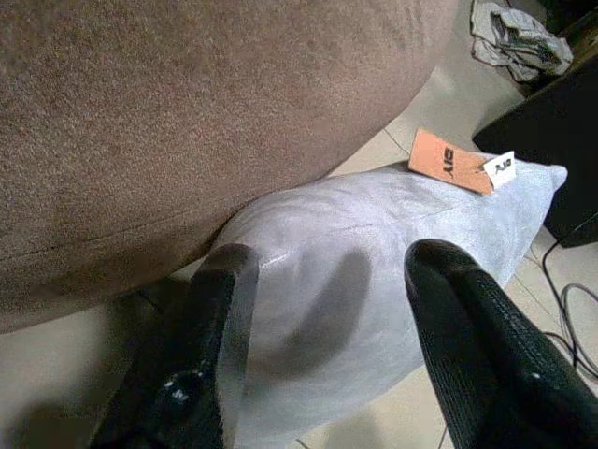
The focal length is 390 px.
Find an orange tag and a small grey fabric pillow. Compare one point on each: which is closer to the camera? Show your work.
Orange tag: at (434, 158), depth ≈ 22.2 cm
Small grey fabric pillow: at (334, 334), depth ≈ 15.5 cm
Compare the depths: 15.5 < 22.2
Closer to the camera: small grey fabric pillow
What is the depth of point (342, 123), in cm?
19.6
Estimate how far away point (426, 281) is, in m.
0.093
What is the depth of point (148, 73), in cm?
13.0
